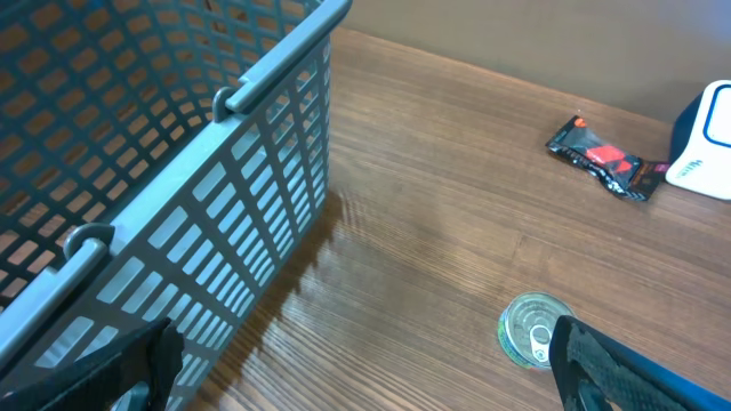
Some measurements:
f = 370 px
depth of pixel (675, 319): 40.0 centimetres
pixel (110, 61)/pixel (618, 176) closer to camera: pixel (110, 61)
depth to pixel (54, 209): 39.7 centimetres
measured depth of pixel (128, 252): 16.8 centimetres
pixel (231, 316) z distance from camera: 34.9 centimetres
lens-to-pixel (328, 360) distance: 39.2 centimetres
